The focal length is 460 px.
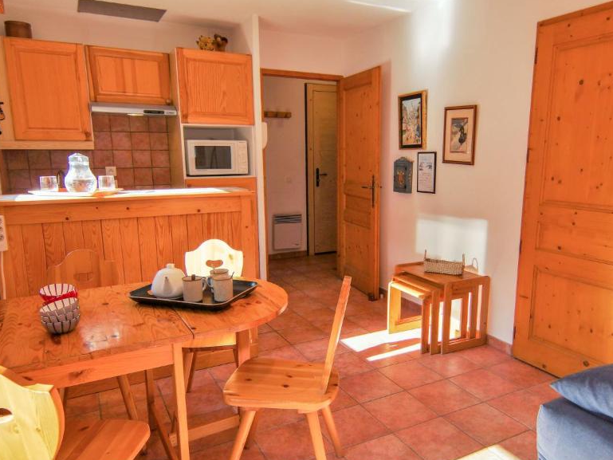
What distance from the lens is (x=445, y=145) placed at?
3.58 metres

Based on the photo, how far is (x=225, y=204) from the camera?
3.16 m

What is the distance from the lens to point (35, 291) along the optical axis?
273cm

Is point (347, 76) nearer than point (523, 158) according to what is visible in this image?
No

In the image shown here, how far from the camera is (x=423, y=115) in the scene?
3.81 meters

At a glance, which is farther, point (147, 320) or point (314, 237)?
point (314, 237)

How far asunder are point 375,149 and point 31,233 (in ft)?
9.22

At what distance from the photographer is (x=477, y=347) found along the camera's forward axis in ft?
10.8

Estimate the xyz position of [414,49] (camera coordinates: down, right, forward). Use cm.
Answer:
(-154, 92, 390)

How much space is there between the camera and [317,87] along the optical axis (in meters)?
6.07

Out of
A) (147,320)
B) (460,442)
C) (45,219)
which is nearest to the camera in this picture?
(147,320)

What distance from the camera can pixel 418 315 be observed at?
12.9 feet

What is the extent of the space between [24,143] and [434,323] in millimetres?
3506

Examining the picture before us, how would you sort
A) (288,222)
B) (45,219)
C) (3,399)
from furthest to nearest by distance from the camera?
(288,222) → (45,219) → (3,399)

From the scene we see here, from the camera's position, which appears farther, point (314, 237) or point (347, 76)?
point (314, 237)

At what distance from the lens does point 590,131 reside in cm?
252

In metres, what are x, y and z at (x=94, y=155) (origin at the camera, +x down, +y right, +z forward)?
(-0.68, -1.95, 4.39)

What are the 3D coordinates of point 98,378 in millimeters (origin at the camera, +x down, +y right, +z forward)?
(489, -681, 1543)

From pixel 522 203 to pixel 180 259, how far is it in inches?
90.5

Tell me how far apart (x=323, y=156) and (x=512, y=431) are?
14.9 ft

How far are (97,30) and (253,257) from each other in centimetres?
263

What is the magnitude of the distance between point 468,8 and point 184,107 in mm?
2439

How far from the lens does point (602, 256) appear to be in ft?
8.23
